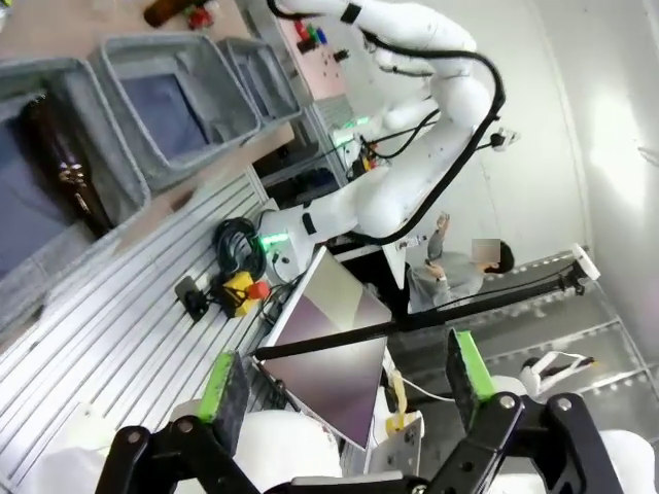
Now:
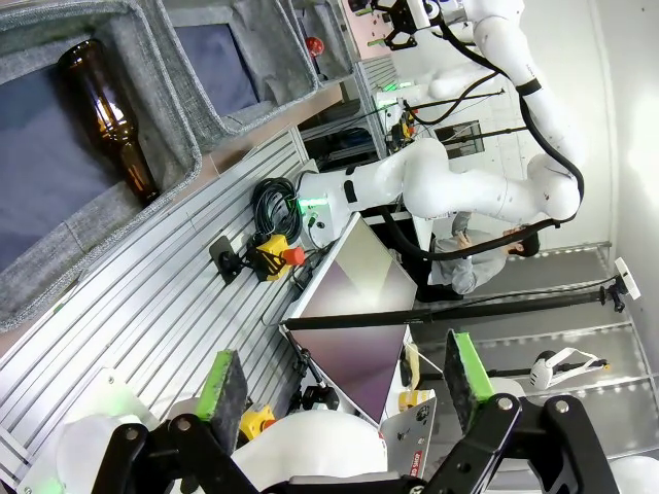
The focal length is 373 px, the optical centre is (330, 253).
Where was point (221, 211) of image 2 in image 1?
[184, 252]
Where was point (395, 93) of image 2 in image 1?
[352, 129]
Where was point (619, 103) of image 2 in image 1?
[575, 107]
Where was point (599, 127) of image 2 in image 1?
[559, 134]
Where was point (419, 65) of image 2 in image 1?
[374, 101]
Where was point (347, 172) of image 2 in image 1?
[304, 205]
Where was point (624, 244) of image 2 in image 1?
[600, 243]
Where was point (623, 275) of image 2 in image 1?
[579, 259]
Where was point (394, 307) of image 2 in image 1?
hidden
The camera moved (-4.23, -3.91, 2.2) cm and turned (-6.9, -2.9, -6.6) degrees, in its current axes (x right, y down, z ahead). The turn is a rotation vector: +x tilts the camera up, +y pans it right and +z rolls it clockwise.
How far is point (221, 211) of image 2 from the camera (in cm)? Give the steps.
In image 1: (184, 252)
Lens distortion: too large to triangulate
Depth by eye ≈ 72.2 cm
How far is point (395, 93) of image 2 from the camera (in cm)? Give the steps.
In image 1: (352, 129)
Lens distortion: too large to triangulate
Depth by eye ≈ 186.3 cm
